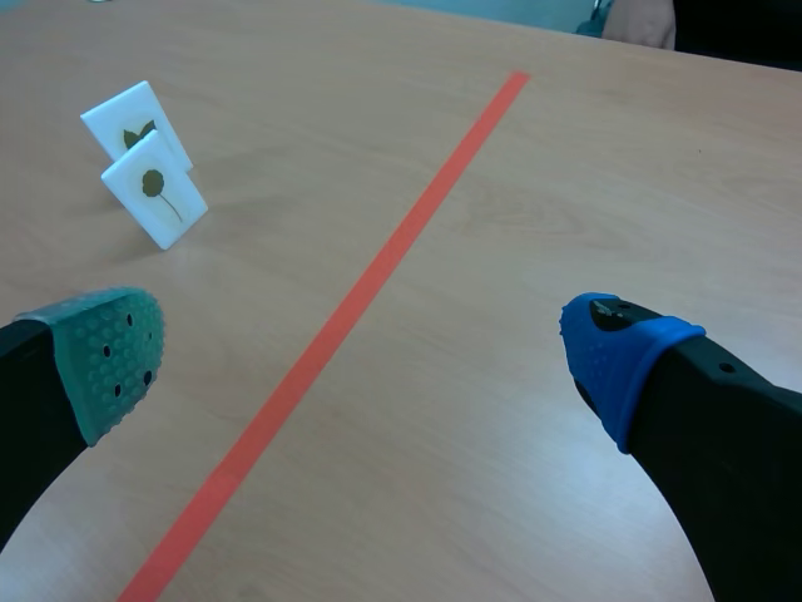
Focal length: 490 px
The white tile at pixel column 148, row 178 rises 3.4 inches from the table.
